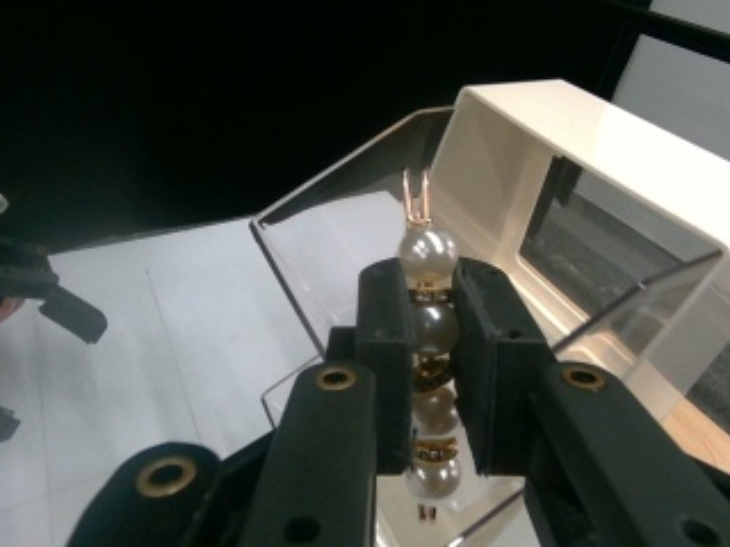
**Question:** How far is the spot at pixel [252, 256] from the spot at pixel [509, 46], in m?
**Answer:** Approx. 0.702 meters

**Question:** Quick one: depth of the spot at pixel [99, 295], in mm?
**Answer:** Approx. 449 millimeters

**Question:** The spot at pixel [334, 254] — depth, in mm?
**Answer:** Approx. 248 millimeters

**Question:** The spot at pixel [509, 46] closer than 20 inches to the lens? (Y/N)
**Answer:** N

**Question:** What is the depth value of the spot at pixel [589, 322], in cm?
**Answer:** Approx. 13.5 centimeters

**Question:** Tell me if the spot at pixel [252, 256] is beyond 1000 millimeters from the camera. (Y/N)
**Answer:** N

